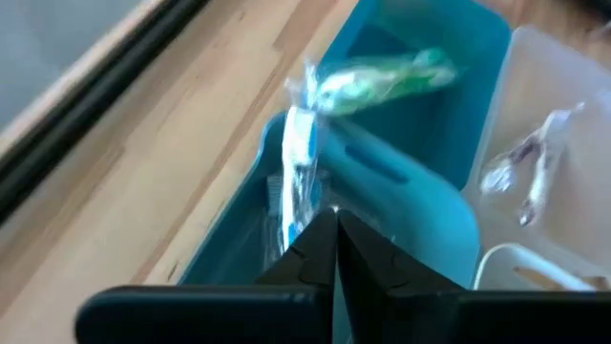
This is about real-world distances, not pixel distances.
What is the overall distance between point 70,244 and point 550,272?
310 millimetres

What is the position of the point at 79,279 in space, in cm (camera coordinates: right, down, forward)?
(-14.7, 6.8, 19.8)

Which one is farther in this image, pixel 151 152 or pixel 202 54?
pixel 202 54

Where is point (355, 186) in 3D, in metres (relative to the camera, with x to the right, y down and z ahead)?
(0.036, 0.009, 0.233)

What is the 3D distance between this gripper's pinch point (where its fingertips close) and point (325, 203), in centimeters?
12.8

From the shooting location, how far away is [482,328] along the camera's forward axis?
3.5cm

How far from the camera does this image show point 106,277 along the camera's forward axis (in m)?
0.20

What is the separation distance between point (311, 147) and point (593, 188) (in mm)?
272

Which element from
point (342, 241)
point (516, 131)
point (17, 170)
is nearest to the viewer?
point (342, 241)

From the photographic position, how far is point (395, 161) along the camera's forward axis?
19.1cm

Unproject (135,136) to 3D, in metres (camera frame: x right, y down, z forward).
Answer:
(-0.131, -0.029, 0.233)

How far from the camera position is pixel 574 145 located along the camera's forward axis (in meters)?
0.30

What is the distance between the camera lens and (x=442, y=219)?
0.649ft

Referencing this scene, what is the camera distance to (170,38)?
26.1 centimetres

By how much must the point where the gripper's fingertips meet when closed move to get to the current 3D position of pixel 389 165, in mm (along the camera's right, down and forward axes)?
(42, -25, 86)

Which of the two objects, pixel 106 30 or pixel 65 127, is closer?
pixel 65 127

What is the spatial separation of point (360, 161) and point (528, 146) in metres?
0.17

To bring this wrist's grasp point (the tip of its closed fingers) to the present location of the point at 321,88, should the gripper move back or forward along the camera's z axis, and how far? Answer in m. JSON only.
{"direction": "forward", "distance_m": 0.079}

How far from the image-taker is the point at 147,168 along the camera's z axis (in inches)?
8.99

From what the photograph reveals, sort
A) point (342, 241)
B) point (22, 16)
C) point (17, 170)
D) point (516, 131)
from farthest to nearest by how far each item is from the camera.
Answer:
point (516, 131), point (22, 16), point (17, 170), point (342, 241)

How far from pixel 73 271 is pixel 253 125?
0.16 metres

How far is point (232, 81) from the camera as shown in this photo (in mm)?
265

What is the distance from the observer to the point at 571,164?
28.9 cm

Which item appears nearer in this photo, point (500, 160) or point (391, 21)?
point (500, 160)

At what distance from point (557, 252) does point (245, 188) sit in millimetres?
218

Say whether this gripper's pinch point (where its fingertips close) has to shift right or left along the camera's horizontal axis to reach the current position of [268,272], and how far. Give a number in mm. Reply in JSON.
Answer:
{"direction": "left", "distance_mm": 18}
